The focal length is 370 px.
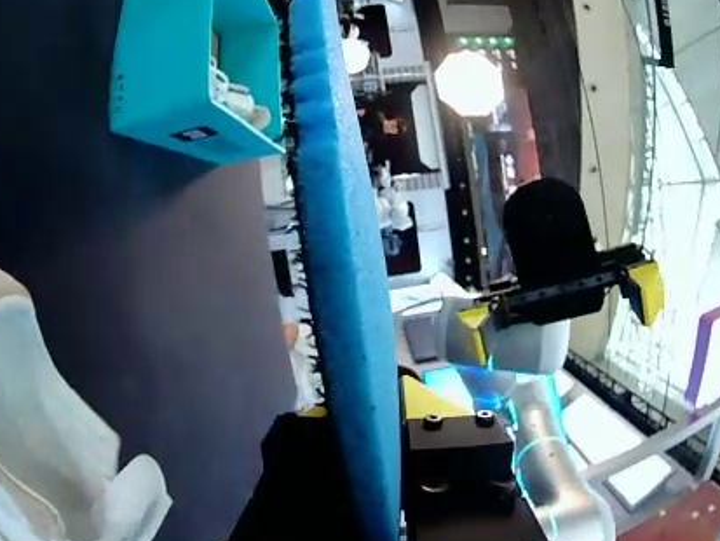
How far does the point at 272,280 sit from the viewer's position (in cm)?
100.4

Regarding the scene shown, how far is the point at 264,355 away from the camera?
83.8cm

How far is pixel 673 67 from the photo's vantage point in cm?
305.6

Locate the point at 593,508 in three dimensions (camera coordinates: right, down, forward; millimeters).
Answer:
(301, 333, 345)

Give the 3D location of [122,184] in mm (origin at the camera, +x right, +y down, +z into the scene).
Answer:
(-286, -95, 367)

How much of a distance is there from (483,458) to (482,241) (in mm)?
6790

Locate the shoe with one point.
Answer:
[7, 437]

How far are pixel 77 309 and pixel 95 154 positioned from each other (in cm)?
16.4

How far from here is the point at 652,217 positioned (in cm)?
404.8

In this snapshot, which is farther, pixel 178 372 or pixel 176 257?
pixel 176 257

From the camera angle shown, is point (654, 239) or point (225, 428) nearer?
point (225, 428)

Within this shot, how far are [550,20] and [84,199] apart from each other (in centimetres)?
710.0

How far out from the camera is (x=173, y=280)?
0.481 metres

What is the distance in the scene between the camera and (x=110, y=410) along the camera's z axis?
29.7 centimetres

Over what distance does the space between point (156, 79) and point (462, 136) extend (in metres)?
6.642

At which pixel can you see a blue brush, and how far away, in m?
[340,246], 0.050 m

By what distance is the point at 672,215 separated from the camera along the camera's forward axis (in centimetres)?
366.5

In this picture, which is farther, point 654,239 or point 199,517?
point 654,239

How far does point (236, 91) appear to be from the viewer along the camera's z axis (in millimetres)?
497
